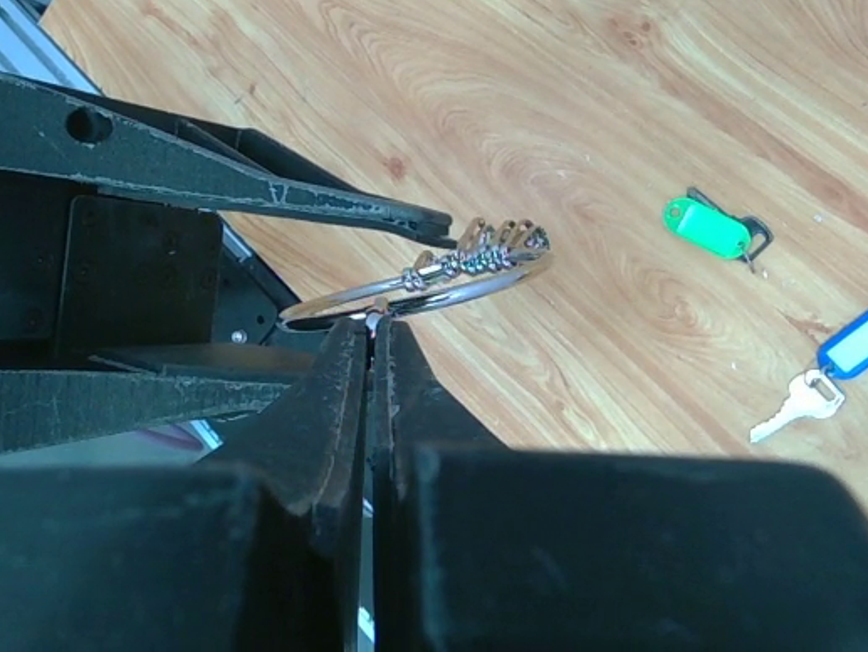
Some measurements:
Q1. Suppose the left side of the image were blacked out. Would the small plain metal key at (803, 404) be hidden?
A1. no

Q2. A hand reaching in from which edge of the photo is less likely to knock the green-tagged key at (699, 222), right or left?
A2. left

Q3. Where would you grab the green-tagged key at (699, 222), its right or left side, to pull it out toward the nearest side edge of the image?
A3. right

